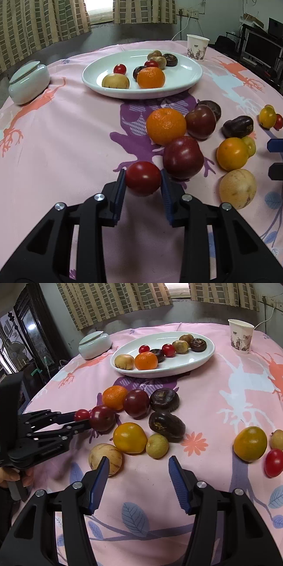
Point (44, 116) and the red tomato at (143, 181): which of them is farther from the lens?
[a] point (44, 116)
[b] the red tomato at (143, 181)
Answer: [a]
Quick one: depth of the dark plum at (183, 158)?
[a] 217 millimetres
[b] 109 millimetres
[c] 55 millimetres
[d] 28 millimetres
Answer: [b]
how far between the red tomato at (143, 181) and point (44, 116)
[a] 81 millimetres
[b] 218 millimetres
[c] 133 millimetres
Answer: [b]
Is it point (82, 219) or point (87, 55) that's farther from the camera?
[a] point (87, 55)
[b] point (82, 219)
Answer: [a]
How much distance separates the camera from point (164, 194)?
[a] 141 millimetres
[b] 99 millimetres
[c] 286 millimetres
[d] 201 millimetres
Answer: [b]
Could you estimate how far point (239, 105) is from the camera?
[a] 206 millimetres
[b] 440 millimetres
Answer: [a]
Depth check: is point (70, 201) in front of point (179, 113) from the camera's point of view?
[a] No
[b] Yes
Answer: [b]
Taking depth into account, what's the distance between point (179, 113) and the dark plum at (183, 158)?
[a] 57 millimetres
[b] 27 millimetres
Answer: [a]
